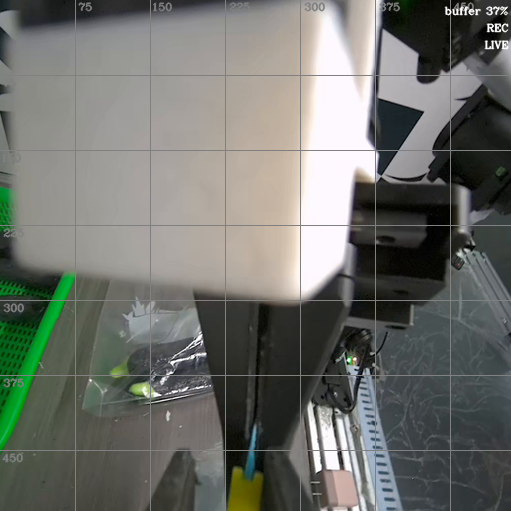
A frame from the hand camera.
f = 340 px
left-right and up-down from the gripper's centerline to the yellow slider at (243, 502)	0.5 cm right, then 0.5 cm down
